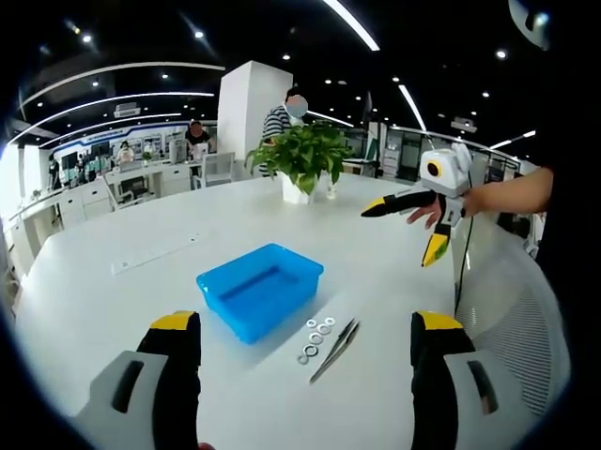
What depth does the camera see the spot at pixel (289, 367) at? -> About 19.3 centimetres
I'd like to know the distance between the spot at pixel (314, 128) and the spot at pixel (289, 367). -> About 75.4 centimetres
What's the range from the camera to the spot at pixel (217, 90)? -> About 371.0 centimetres
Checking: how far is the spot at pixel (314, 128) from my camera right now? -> About 70.9 centimetres
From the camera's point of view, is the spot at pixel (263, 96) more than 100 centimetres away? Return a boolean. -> True
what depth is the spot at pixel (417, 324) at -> About 8.2 centimetres
